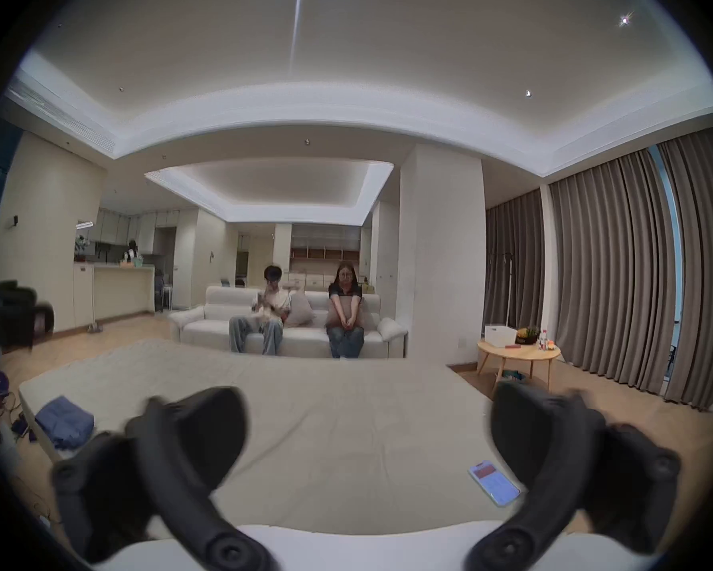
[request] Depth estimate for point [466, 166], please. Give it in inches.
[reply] 80.3 in.
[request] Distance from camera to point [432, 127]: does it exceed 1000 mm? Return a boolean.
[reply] True
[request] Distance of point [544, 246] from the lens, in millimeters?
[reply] 2411 mm.
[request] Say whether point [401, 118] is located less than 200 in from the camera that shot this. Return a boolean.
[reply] True
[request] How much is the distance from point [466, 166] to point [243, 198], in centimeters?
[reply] 470.5 cm.
